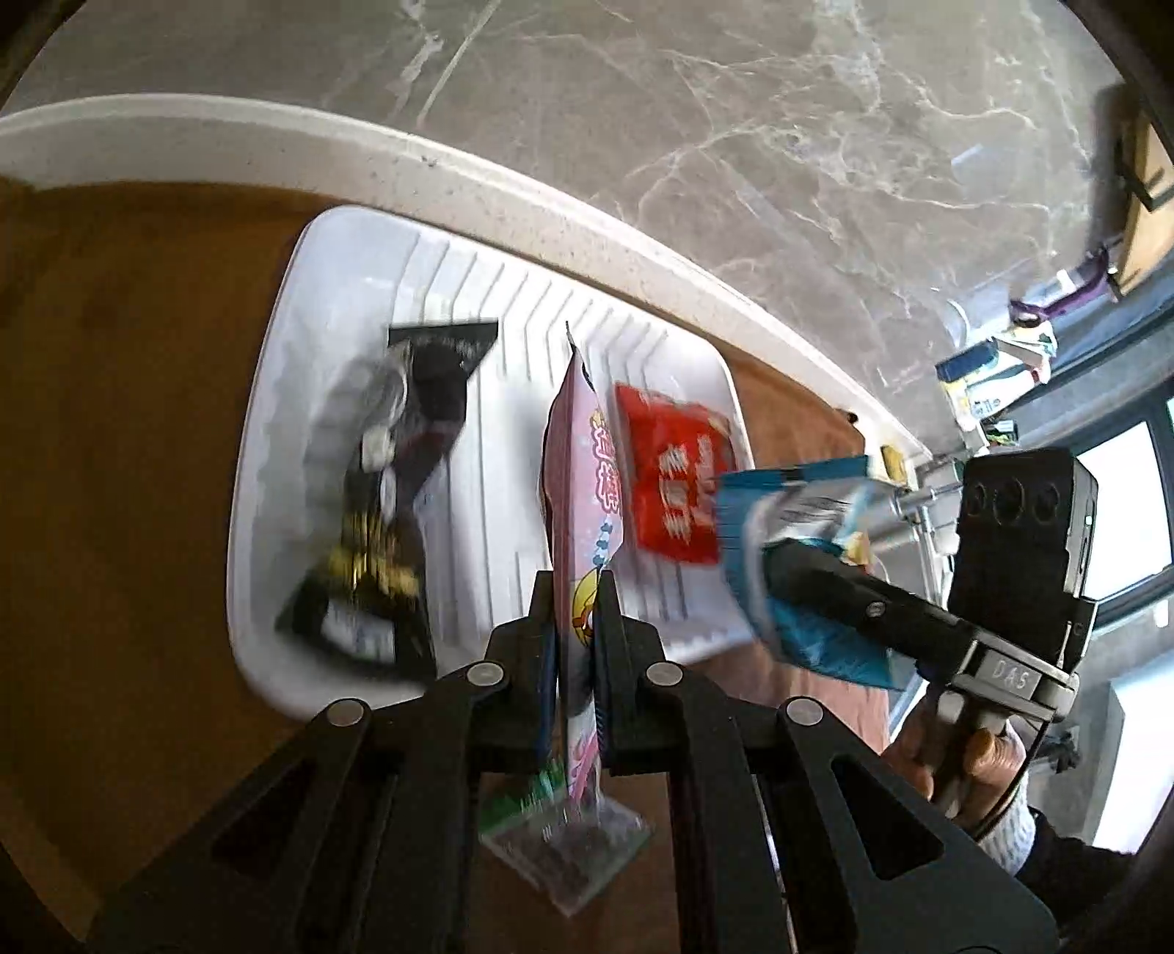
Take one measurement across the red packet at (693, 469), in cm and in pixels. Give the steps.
Real size ~ 5.2 cm
Edge pixels: (633, 478), (734, 464)
Size in pixels = sqrt((734 - 633)**2 + (478 - 464)**2) = 102 px
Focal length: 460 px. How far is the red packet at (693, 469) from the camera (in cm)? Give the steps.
Distance from the camera = focal length * real size / size in pixels = 460 * 5.2 / 102 = 23.5 cm
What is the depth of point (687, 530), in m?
0.211
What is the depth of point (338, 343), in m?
0.166
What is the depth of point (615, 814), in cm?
16.2
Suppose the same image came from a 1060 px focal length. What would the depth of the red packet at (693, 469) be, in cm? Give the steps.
Distance from the camera = focal length * real size / size in pixels = 1060 * 5.2 / 102 = 54.0 cm
